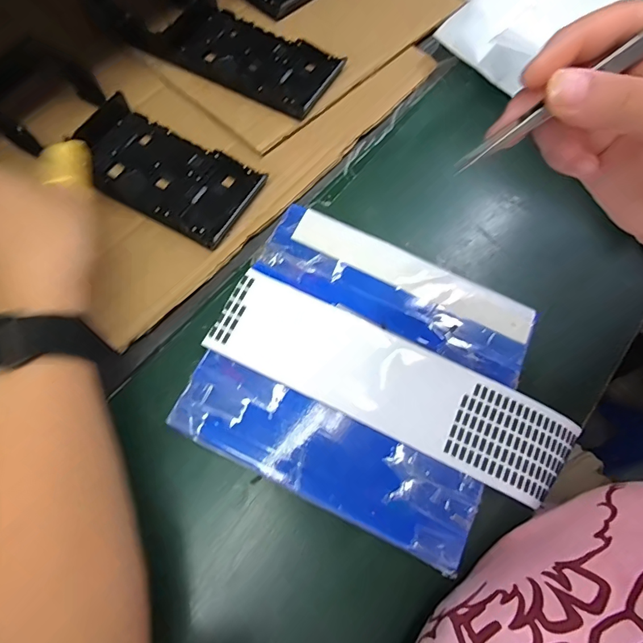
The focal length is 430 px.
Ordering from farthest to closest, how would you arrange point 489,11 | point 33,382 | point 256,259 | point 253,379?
1. point 489,11
2. point 256,259
3. point 253,379
4. point 33,382

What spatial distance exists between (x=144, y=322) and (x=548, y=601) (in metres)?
0.28

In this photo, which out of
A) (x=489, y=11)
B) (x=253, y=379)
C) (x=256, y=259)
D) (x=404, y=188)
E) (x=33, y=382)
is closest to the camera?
(x=33, y=382)

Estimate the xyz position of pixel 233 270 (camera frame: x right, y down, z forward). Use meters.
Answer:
(-0.066, -0.038, 0.321)

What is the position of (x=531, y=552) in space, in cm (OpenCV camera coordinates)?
(11.3, 12.5, 23.2)

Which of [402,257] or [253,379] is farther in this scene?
[402,257]

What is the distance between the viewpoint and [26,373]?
0.640ft

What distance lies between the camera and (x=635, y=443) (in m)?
0.63

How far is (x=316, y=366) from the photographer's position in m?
0.29

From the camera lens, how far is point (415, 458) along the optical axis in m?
0.28

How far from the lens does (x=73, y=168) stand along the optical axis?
0.860ft

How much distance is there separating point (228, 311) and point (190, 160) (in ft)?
0.43

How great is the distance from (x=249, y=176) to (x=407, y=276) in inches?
5.66

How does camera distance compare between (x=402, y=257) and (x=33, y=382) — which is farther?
(x=402, y=257)

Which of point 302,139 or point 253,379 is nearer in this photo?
point 253,379

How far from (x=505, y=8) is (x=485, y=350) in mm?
327

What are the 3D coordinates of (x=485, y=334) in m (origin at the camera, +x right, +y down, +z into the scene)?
(0.118, 0.010, 0.310)

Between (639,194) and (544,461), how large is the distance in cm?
18.0

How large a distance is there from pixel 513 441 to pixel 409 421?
0.231 ft

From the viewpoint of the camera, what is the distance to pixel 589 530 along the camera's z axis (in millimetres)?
228

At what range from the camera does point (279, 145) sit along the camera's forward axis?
0.34m

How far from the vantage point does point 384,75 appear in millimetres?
388

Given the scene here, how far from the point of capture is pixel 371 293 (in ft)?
1.04
